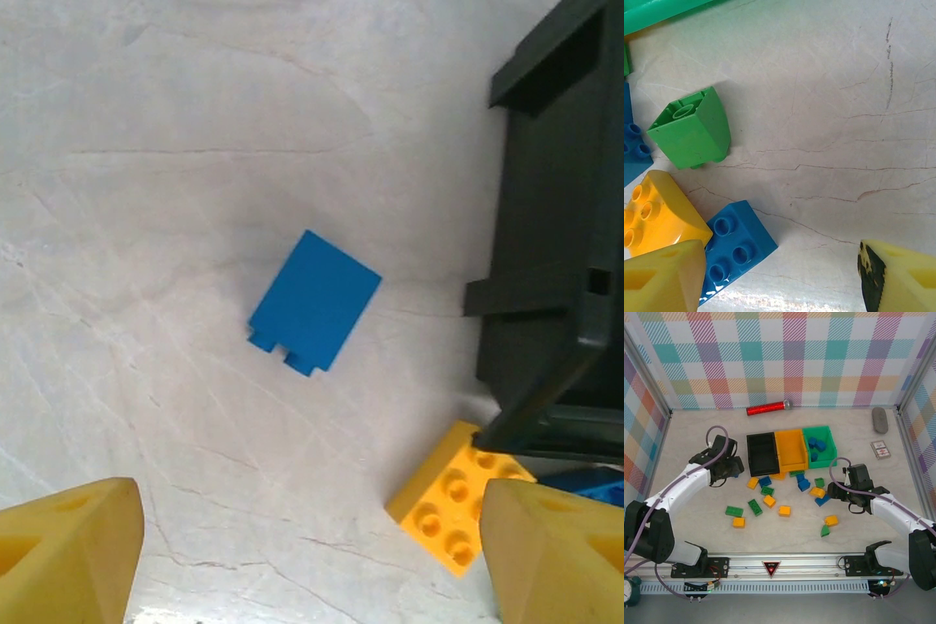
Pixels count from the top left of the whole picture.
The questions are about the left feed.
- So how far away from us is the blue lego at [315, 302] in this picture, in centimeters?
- It's roughly 17 cm from the lens.
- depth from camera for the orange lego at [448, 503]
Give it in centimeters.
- Close to 19 cm.
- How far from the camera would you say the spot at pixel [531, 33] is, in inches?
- Maybe 8 in.
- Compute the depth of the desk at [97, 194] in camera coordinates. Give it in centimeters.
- Maybe 19 cm.
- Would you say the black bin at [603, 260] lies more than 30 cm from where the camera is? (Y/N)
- N
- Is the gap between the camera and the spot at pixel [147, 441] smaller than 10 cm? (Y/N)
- N
